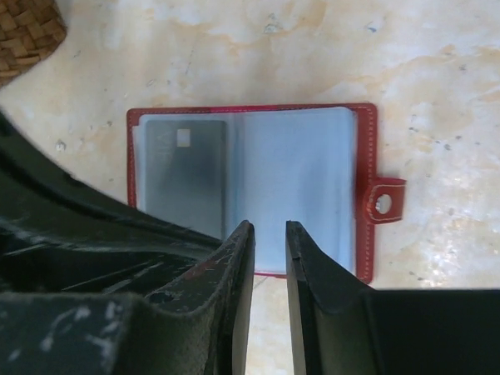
Report the distance the dark card @ (185, 172) lies ahead of the fingertips along the gripper's heading. A rough figure will do. Don't use digits. Answer: seven centimetres
Gripper needs to go left or right to reach the dark card @ (185, 172)? Answer: left
